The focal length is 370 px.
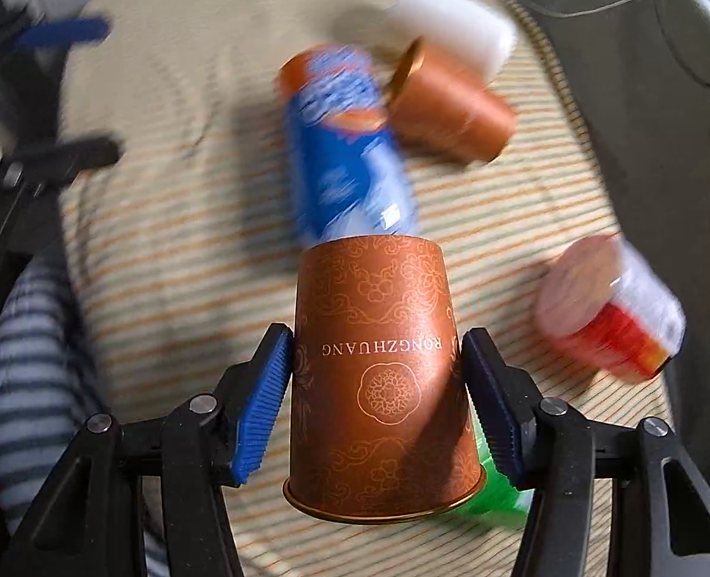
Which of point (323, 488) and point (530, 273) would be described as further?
point (530, 273)

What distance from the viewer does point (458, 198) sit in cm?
25.3

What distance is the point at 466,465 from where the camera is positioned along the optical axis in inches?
3.77

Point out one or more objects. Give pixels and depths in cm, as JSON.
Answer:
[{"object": "orange paper cup", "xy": [381, 388], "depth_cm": 9.6}, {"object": "striped cushion", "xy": [180, 245], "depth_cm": 20.8}]

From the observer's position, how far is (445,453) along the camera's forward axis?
3.67 inches

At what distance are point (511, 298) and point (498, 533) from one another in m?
0.18

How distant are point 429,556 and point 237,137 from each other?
31.8cm

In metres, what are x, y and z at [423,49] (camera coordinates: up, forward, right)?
(0.146, 0.189, 0.041)

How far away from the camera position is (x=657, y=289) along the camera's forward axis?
0.615ft

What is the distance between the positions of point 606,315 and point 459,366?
0.13 m

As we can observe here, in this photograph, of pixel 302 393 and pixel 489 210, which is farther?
pixel 489 210

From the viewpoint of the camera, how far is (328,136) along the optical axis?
17.6cm

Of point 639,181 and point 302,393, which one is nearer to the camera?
point 302,393

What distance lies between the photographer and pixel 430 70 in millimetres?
190

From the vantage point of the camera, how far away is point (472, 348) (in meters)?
0.10

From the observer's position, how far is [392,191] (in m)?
0.18

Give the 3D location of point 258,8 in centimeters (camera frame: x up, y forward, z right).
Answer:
(23.9, 24.4, -8.9)

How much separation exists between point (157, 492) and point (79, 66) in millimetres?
333
